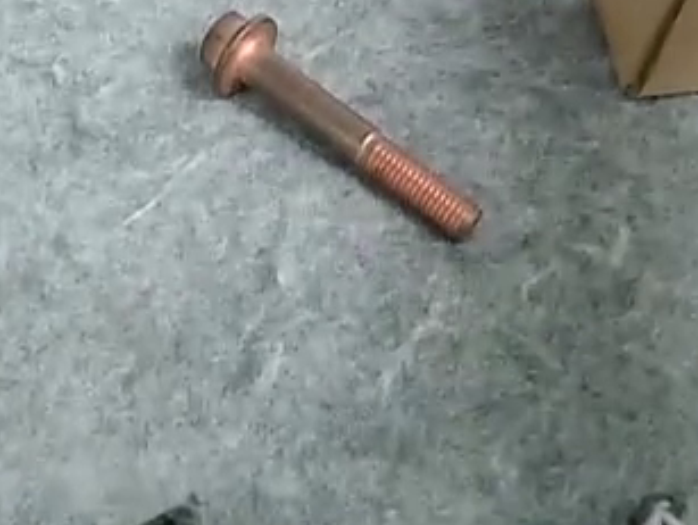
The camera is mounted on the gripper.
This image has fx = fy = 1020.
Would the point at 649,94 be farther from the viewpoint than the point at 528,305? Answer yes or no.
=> Yes.
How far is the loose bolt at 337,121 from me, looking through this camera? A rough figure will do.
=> 24 cm.
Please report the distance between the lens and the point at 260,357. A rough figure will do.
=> 21 cm.
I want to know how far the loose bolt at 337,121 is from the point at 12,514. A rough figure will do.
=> 11 cm.
